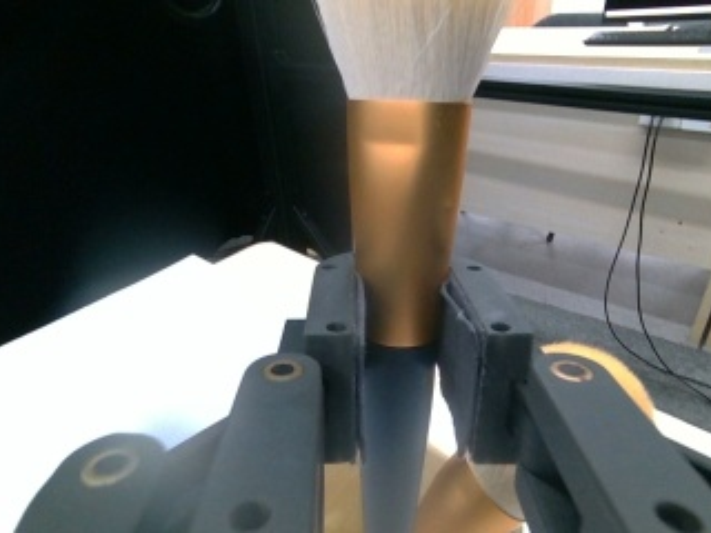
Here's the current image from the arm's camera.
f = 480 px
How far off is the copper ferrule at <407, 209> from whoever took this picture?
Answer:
0.07 m
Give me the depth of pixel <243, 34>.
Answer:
1.36 m
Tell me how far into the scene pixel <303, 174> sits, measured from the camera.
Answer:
1.44 m
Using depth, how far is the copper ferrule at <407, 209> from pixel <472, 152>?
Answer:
1.48 m
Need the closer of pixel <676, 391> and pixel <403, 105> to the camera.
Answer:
Pixel <403, 105>
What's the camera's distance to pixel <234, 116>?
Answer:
1.46 m
